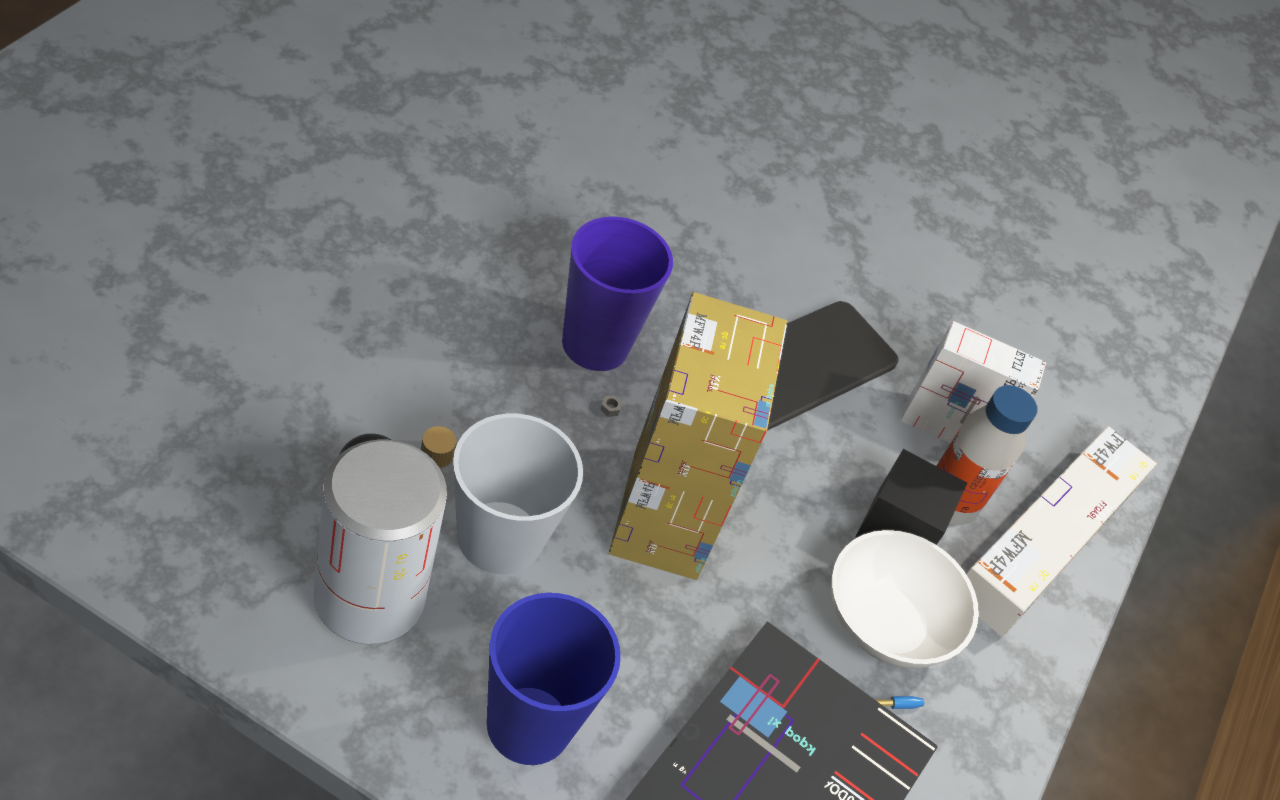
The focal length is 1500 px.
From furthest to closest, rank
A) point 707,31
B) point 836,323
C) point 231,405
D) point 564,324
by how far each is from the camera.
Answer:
point 707,31, point 836,323, point 564,324, point 231,405

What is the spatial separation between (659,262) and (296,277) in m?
0.254

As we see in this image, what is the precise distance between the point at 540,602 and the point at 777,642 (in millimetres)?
172

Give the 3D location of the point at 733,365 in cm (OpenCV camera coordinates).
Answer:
(5.4, -2.0, 86.3)

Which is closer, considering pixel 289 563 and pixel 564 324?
pixel 289 563

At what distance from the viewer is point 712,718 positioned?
88.0cm

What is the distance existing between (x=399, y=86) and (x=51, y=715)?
83.7cm

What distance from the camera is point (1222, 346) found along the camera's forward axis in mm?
1210

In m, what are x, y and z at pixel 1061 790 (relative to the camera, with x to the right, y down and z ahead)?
(0.507, 0.470, 1.810)

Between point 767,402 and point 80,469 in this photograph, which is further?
point 80,469

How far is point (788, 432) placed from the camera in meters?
1.056

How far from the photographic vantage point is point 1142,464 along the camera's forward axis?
1062mm

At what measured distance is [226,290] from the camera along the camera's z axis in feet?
3.367

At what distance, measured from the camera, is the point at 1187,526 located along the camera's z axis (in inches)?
83.27

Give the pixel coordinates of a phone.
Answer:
[826, 360]

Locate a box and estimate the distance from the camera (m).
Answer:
(966, 380), 1.034 m

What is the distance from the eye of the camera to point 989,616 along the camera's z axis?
985 mm

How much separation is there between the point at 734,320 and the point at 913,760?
11.09 inches

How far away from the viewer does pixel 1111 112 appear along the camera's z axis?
4.507 ft
